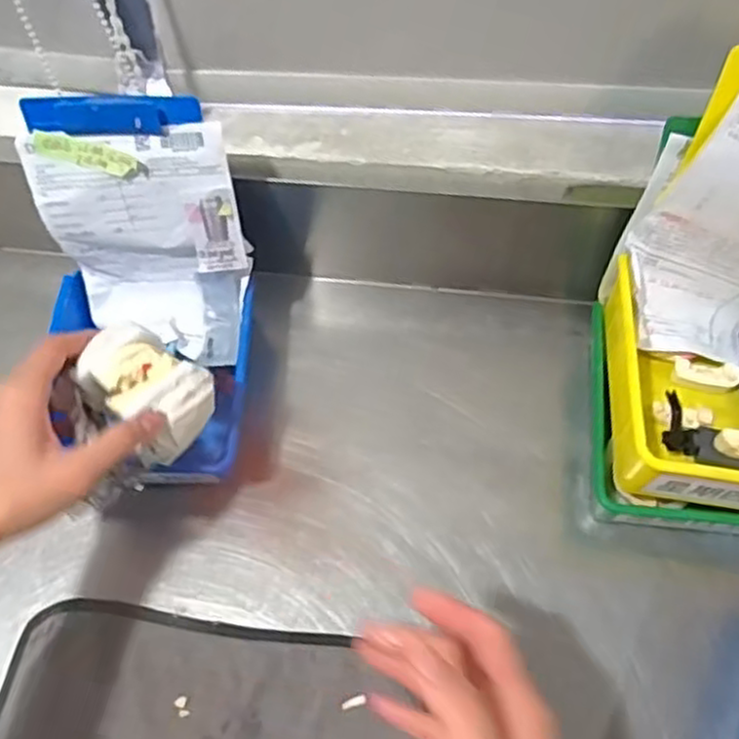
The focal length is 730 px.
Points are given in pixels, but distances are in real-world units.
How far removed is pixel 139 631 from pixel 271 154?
369 millimetres

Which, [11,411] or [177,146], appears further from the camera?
[177,146]

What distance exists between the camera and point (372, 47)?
543 mm

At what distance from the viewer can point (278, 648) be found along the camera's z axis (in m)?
0.52

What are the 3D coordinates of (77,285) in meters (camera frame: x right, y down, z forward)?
(-0.235, -0.068, 0.590)

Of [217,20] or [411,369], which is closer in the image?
[217,20]

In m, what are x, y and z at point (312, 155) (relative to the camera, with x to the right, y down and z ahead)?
(-0.045, -0.168, 0.575)

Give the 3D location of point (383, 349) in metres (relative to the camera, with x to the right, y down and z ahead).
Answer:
(0.012, -0.017, 0.610)

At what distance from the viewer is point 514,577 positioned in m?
0.53

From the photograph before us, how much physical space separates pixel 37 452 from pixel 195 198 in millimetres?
212

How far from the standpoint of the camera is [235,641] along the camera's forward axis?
51.8cm

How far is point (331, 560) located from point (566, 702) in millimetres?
189

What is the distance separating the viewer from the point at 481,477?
556 mm

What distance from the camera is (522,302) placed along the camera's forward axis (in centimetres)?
62.9

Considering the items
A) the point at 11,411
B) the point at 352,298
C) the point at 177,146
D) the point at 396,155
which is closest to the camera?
the point at 11,411

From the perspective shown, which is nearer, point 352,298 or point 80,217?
point 80,217

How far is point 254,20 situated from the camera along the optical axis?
0.53 m

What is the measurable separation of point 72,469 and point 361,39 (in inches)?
14.27

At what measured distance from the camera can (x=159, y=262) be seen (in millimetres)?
585

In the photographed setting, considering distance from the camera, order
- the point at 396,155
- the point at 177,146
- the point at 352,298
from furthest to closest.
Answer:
1. the point at 352,298
2. the point at 396,155
3. the point at 177,146

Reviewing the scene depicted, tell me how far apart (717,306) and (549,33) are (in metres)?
0.24

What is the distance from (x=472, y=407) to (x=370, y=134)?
9.01 inches

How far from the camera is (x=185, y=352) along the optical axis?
0.60 metres
